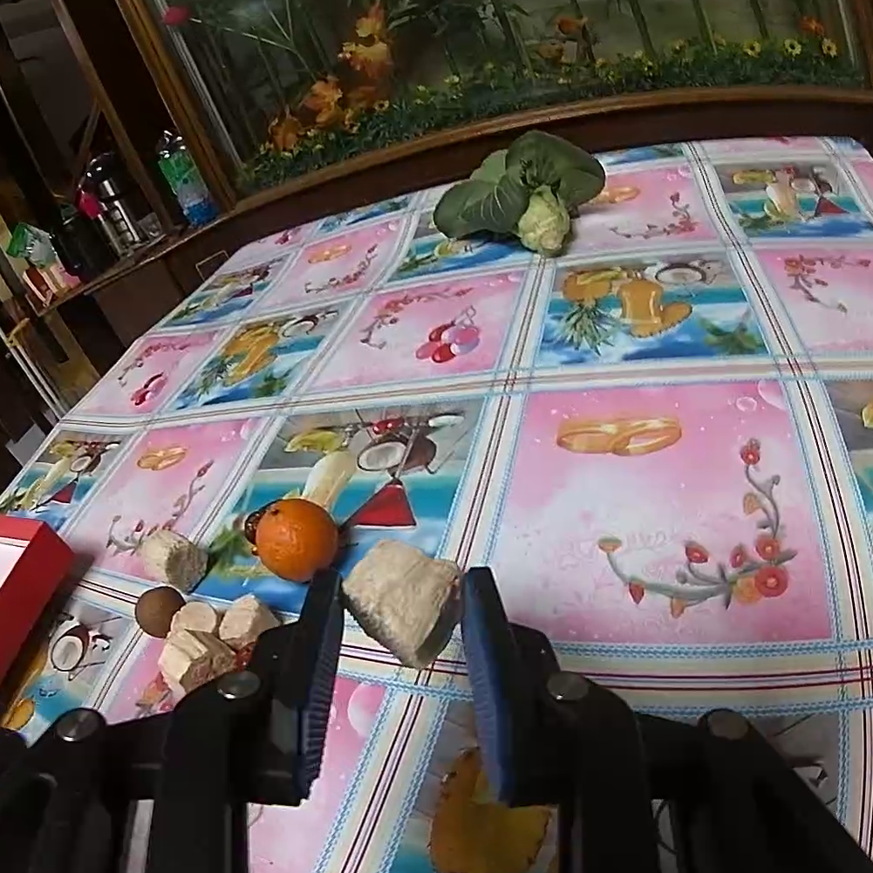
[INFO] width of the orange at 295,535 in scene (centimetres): 3.4
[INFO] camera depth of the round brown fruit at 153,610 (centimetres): 20.7
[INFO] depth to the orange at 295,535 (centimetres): 20.2
